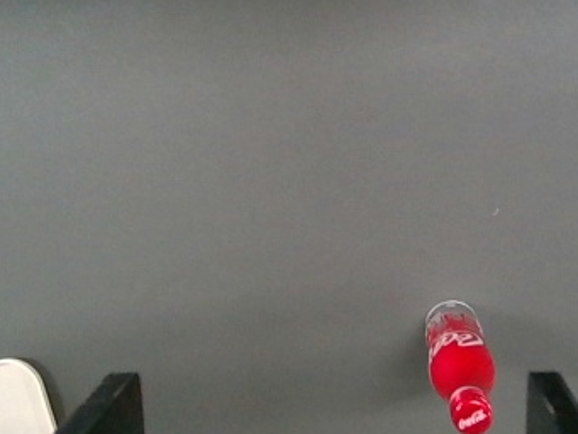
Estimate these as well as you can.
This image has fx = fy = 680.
Depth estimate for the bottle located at (460,365), please. Answer in cm. Reply in plain English.
Approximately 53.5 centimeters.
How far back from the lens is point (568,85), in cm? Reply in plain English.
58.0 centimeters, roughly.
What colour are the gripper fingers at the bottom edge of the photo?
Black or very dark grey.
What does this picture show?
A red Coca-Cola bottle lies on a plain grey surface, with dark gripper fingers at the bottom edge and part of a white object in the lower left corner.
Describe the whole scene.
Most of the view is a plain, empty grey surface. A red Coca-Cola bottle is at the lower right, and part of a white object with a rounded corner shows at the lower left. Two dark gripper fingers poke in from the bottom edge.
Depth reading at point (548,204), in cm? Reply in plain English.
60.1 centimeters or so.
